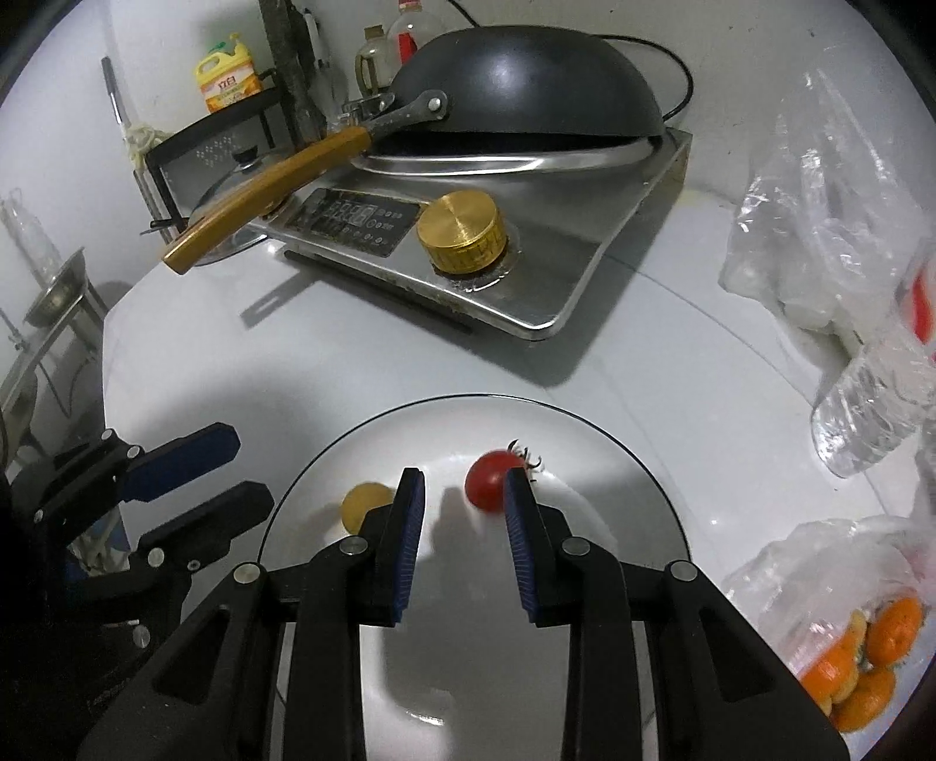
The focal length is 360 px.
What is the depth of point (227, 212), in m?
0.188
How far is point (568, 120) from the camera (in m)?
0.213
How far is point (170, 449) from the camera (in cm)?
10.5
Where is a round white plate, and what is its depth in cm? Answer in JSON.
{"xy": [615, 527], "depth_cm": 13.3}
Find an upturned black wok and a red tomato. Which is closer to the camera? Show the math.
Upturned black wok: at (526, 99), depth: about 20.8 cm
Red tomato: at (488, 477), depth: about 14.4 cm
Comparison: 14.4 < 20.8
Closer: red tomato
